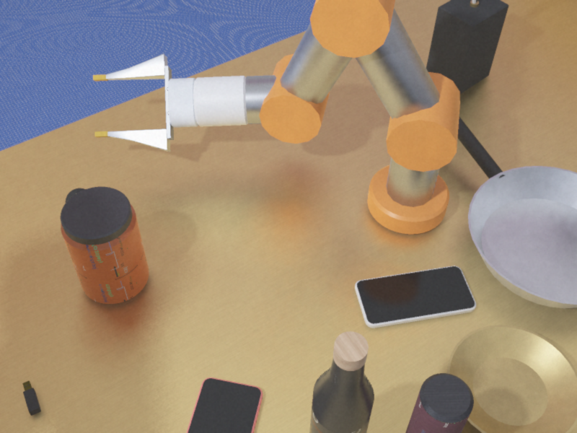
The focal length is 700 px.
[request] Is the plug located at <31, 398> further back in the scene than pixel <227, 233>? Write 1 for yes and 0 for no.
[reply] 0
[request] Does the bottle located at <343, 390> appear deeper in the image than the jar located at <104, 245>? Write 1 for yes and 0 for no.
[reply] 0
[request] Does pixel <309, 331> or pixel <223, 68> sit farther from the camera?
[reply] pixel <223, 68>
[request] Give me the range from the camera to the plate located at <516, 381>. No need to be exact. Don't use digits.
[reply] eight hundred forty-four millimetres
